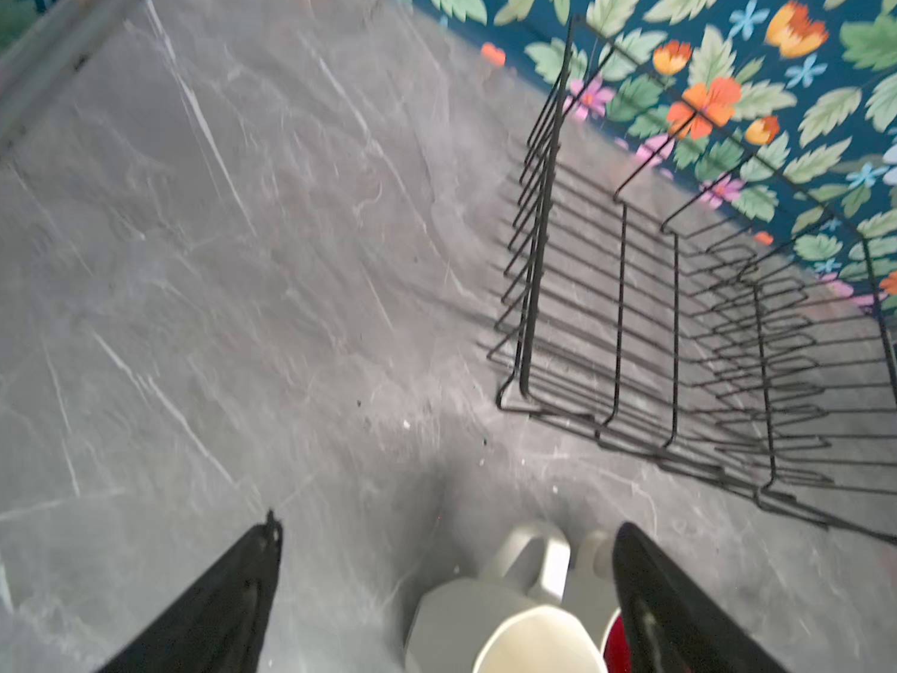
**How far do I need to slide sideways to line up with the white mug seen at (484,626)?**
Right: 2.0 cm

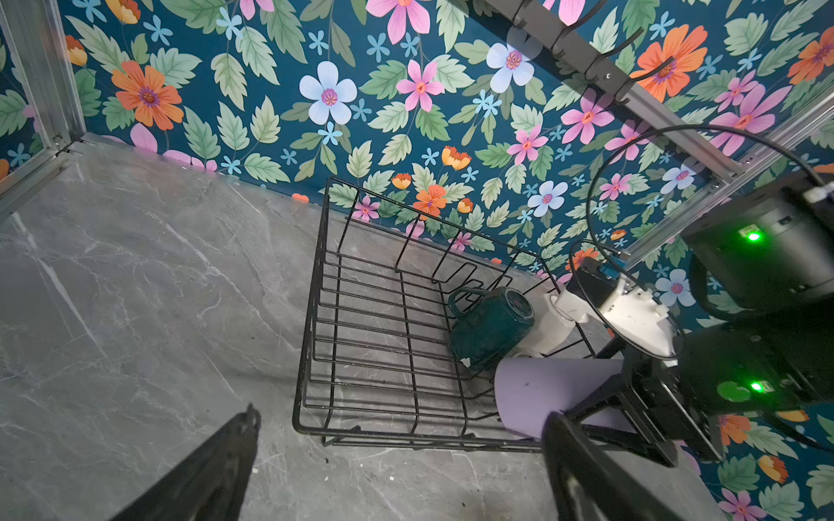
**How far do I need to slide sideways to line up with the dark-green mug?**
Right: 12.5 cm

